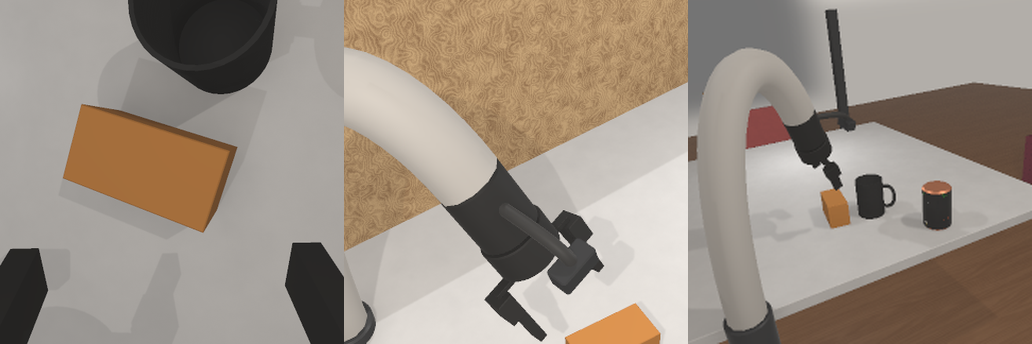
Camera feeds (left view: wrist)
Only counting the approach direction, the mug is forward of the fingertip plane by 19 cm.
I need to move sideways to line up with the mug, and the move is 4 cm to the right.
